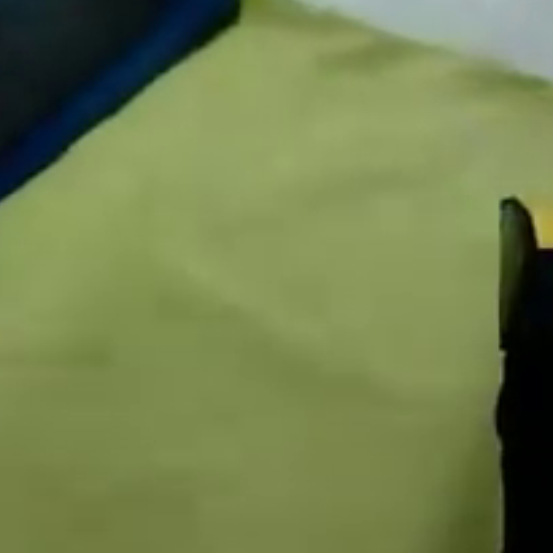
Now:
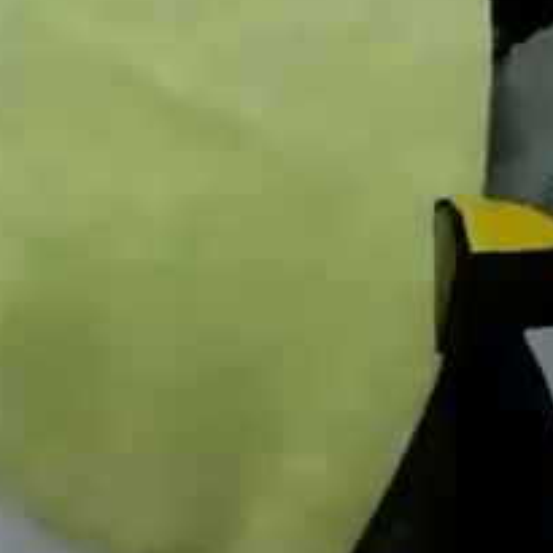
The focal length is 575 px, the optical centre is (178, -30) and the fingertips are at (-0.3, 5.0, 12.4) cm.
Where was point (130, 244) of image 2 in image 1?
[214, 498]
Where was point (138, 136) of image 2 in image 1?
[251, 397]
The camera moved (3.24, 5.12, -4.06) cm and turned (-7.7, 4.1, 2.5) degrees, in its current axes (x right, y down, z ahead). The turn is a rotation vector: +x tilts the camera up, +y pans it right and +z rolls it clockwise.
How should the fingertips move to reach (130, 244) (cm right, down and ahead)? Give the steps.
In image 1: (214, 498)
Lens distortion: too large to triangulate
Depth by eye ~ 16.4 cm
Right of the camera ~ -1.5 cm
Down from the camera ~ 8.5 cm
From the fingertips = (right, down, depth) - fingertips = (-1.5, 8.5, 16.4) - (-0.3, 5.0, 12.4) = (-1.2, 3.5, 4.0) cm
Between the fingers? no
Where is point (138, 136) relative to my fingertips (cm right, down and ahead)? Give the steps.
In image 1: (251, 397)
Lens distortion: too large to triangulate
Depth by eye ~ 19.9 cm
Right of the camera ~ -1.4 cm
Down from the camera ~ 5.9 cm
From the fingertips = (right, down, depth) - fingertips = (-1.4, 5.9, 19.9) - (-0.3, 5.0, 12.4) = (-1.1, 0.9, 7.5) cm
Between the fingers? no
